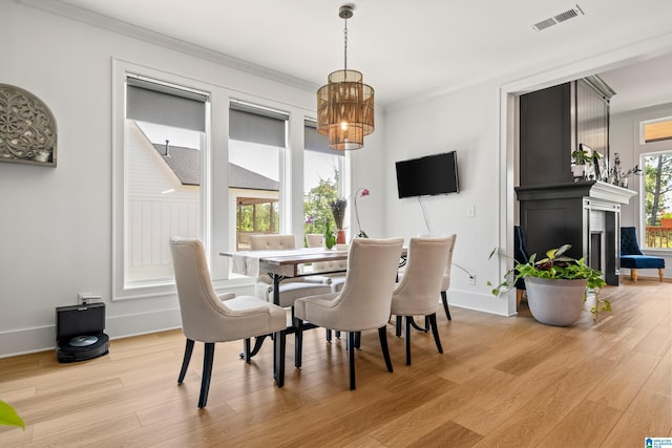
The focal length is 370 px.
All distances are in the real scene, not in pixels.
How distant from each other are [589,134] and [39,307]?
6604 mm

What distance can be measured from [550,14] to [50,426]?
14.2 feet

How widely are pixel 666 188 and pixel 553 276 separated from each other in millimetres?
4983

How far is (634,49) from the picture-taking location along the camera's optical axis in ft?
10.6

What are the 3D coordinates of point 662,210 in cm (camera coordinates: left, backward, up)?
(-593, -664, 25)

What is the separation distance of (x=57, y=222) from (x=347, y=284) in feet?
7.98

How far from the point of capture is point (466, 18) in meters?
3.06

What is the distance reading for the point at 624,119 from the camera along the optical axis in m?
6.88

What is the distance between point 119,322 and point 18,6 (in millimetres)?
2591

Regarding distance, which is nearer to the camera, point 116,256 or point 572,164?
point 116,256

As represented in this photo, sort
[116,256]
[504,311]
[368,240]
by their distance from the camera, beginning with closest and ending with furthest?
1. [368,240]
2. [116,256]
3. [504,311]

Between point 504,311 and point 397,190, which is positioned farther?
point 397,190

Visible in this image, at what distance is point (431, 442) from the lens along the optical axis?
5.51 feet

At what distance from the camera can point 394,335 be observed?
10.7 ft

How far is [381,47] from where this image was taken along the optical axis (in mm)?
3578

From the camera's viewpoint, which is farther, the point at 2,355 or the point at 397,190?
the point at 397,190

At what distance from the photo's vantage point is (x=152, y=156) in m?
3.52

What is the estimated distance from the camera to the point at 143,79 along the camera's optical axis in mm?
3357

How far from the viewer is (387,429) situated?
1772 millimetres

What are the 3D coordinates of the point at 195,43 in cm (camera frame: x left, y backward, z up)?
(135, -353, 174)

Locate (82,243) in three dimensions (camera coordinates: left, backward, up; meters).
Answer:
(2.09, -3.02, -0.16)

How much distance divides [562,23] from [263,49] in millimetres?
2710

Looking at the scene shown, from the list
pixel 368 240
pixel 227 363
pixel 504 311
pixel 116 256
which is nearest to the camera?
pixel 368 240
